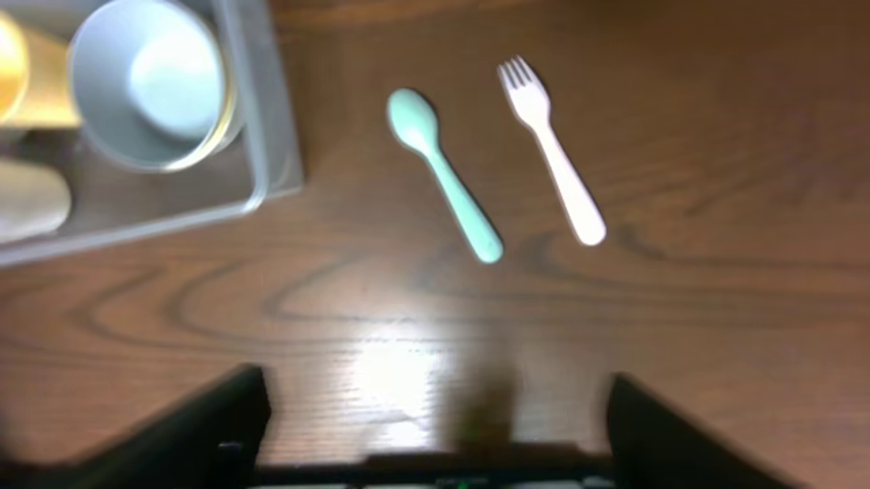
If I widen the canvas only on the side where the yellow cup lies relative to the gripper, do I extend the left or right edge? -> Left
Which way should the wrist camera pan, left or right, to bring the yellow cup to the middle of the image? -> Left
